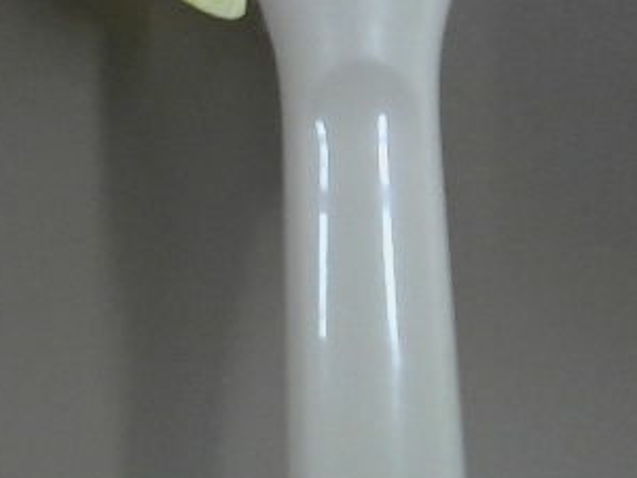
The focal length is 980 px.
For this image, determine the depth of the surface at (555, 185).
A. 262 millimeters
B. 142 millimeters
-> A
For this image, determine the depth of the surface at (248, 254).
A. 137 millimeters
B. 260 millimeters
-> B
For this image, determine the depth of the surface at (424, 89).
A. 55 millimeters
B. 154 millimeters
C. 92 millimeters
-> B
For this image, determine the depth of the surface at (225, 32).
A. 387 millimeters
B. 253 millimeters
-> B
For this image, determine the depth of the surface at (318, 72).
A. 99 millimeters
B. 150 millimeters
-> B
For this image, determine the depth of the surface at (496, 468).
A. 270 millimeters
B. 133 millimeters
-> A
